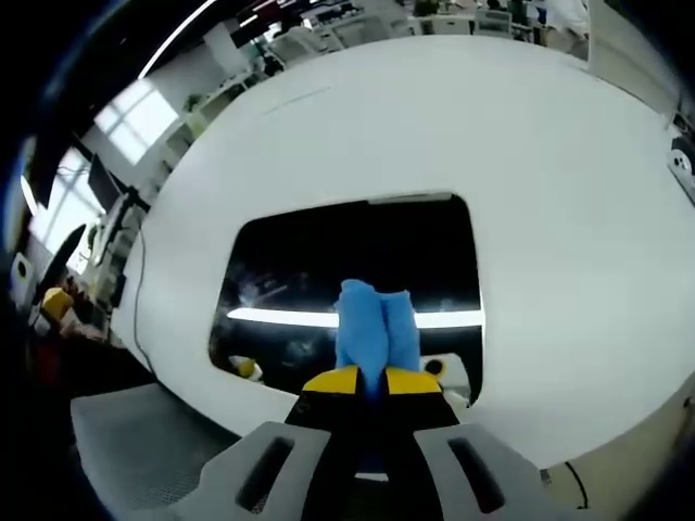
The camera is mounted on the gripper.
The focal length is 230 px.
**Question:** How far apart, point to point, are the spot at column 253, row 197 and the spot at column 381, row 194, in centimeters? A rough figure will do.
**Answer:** 17 centimeters or so.

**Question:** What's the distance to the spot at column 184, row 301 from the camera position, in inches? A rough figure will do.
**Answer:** It's about 9 inches away.

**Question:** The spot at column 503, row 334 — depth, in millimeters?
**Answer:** Maybe 117 millimeters.

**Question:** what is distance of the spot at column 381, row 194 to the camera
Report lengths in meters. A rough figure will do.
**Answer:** Its depth is about 0.19 meters.

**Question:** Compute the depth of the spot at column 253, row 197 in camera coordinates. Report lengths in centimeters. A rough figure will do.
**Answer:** Close to 26 centimeters.

